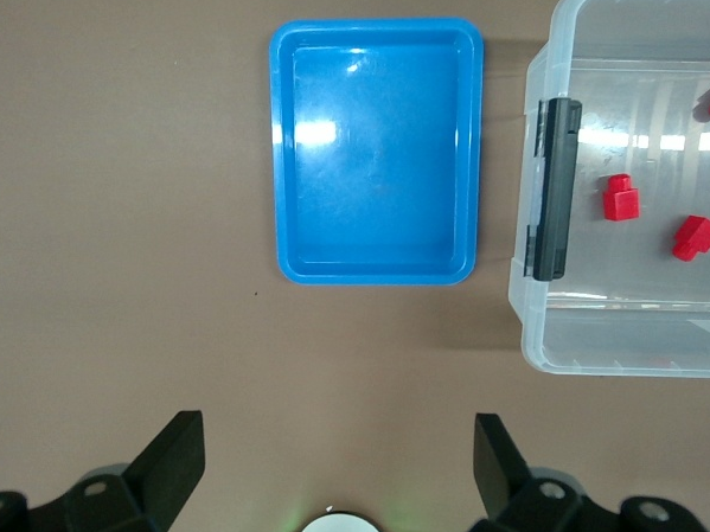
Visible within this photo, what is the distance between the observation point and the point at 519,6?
56.9cm

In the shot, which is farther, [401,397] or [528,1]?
[401,397]

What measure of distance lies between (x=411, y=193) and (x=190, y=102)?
31.9cm

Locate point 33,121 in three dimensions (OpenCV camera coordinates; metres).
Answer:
(-0.435, -0.196, 0.629)

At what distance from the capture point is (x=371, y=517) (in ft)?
2.39

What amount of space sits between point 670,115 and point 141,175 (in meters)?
0.71

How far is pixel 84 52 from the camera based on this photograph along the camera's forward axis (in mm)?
608

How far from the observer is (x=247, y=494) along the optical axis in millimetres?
730

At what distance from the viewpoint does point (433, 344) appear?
0.66 meters

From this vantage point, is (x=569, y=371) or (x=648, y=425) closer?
(x=569, y=371)

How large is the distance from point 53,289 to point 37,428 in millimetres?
231

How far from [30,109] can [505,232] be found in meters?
0.67

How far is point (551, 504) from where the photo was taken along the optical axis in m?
0.10

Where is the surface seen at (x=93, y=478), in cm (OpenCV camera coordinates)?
(-6.2, 5.0, 11.0)

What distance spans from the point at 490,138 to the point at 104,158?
1.715 ft

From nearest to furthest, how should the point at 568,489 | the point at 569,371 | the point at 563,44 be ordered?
the point at 568,489, the point at 563,44, the point at 569,371

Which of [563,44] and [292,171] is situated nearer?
[563,44]

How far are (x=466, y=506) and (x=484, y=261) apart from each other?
395 millimetres

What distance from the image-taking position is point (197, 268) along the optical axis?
0.66 metres

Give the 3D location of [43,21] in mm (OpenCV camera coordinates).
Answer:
(-403, -316, 603)

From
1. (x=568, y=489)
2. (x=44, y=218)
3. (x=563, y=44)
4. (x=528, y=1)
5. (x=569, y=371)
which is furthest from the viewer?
(x=44, y=218)

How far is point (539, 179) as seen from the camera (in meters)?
0.45

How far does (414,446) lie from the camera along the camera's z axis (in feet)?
2.29
